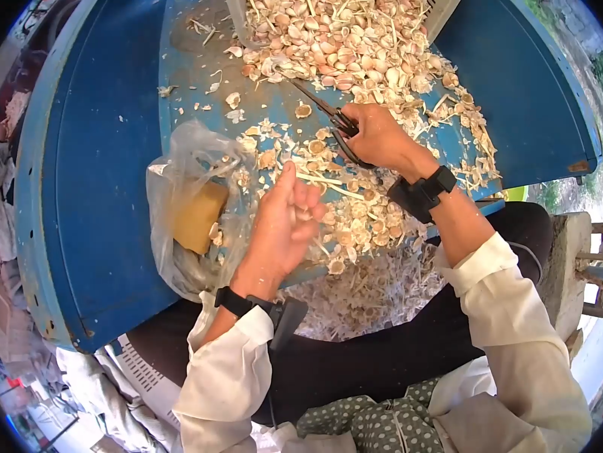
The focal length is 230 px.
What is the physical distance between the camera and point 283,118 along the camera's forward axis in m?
0.34

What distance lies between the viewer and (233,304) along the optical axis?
0.23 m

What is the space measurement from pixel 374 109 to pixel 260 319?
10.90 inches

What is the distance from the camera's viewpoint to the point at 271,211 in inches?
9.39

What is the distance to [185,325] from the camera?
0.23m

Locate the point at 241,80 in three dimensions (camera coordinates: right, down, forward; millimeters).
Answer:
(-106, -256, 338)

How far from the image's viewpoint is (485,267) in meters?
0.18

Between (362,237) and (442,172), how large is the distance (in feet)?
0.49

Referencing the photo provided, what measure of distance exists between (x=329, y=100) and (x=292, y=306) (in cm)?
31.7

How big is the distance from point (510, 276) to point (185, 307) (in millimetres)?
387

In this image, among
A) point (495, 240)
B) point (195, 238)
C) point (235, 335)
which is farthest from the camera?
point (195, 238)

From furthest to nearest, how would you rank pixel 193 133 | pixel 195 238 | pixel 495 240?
1. pixel 195 238
2. pixel 193 133
3. pixel 495 240

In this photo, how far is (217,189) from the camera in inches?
12.29

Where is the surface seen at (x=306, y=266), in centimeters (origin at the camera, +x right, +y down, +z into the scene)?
(0.7, 5.6, 32.7)

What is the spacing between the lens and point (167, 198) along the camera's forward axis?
245 mm

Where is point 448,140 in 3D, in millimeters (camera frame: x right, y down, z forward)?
(266, -156, 337)

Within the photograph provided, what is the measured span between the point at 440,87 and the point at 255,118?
361 millimetres

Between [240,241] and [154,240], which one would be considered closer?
[154,240]

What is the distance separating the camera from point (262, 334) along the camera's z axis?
9.07 inches

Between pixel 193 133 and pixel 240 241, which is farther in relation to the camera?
pixel 240 241

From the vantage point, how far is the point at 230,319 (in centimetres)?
23.0

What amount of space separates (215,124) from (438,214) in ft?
1.16
